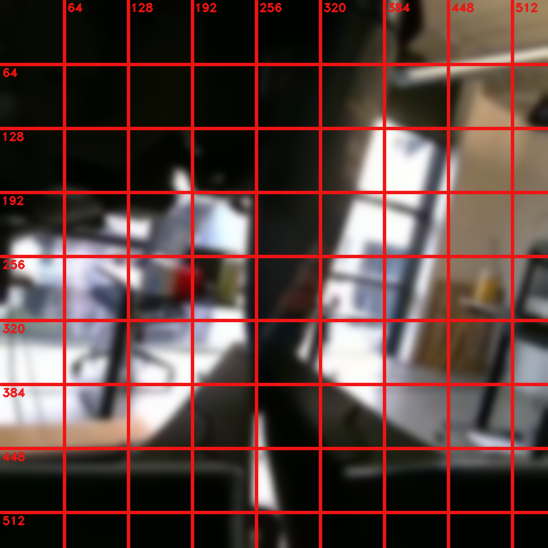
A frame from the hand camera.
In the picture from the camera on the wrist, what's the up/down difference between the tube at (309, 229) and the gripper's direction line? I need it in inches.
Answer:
1.1 in up
